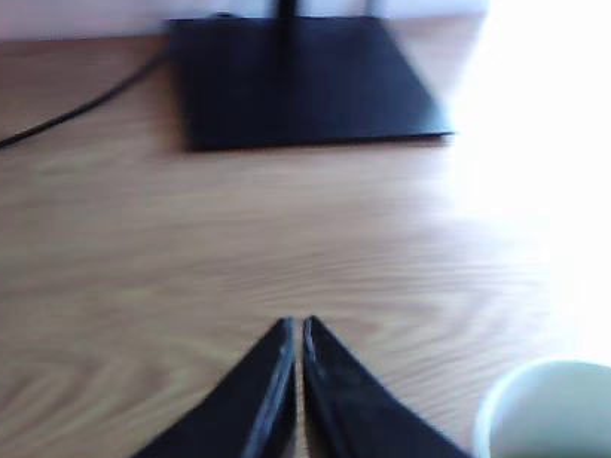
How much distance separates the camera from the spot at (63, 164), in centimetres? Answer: roughly 40.5 centimetres
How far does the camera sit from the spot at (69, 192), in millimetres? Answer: roughly 385 millimetres
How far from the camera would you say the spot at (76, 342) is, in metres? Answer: roughly 0.306 metres
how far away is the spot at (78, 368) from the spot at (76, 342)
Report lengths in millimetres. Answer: roughly 14 millimetres
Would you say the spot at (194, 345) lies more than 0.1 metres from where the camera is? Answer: yes
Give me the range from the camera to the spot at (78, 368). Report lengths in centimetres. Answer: roughly 29.6 centimetres
